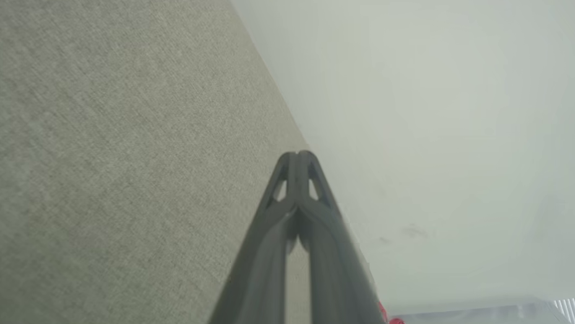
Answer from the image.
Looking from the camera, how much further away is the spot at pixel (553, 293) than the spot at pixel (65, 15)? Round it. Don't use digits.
Seventy-seven centimetres.
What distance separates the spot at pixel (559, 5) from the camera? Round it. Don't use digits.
Forty-six centimetres.
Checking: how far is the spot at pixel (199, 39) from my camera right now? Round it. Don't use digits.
Twenty-seven centimetres.
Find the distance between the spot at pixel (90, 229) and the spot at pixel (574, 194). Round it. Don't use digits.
One hundred two centimetres.
